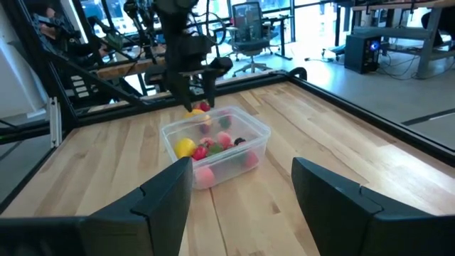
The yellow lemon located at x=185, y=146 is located 33.3 cm from the end effector's fingertips.
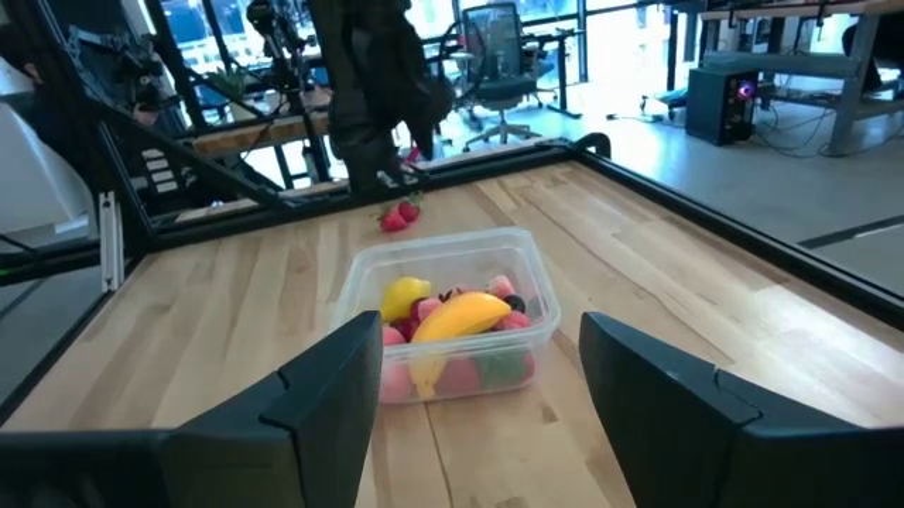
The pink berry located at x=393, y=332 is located 27.7 cm from the end effector's fingertips.
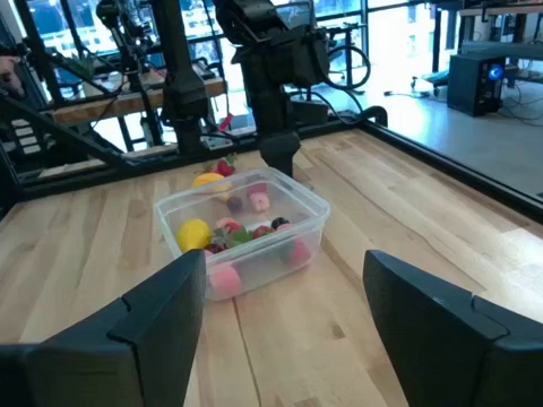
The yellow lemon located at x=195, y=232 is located 33.6 cm from the end effector's fingertips.
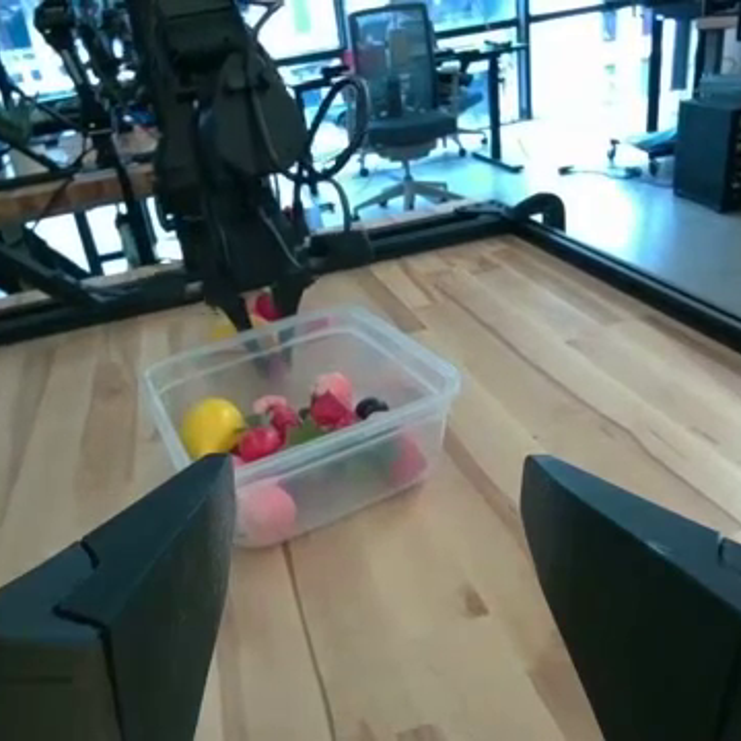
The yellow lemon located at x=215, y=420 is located 33.3 cm from the end effector's fingertips.
